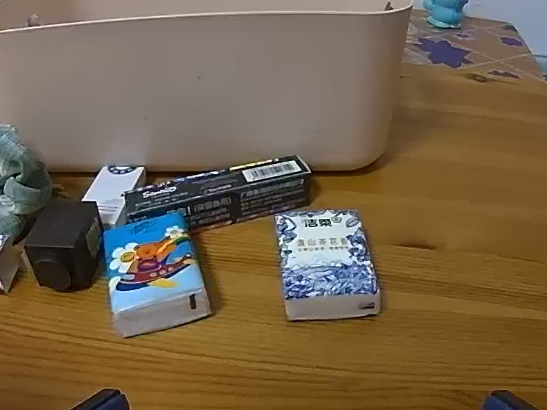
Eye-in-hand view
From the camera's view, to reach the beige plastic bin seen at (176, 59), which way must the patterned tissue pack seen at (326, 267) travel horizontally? left
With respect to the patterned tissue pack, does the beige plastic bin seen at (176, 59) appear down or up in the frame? up
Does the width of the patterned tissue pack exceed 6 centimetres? no
